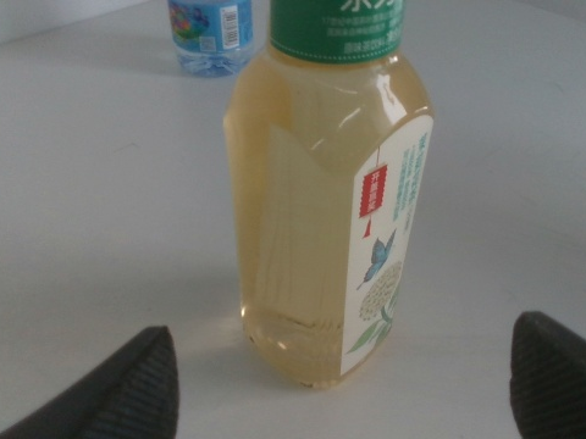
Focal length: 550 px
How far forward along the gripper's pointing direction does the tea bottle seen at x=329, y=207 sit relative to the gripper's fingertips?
2.6 inches
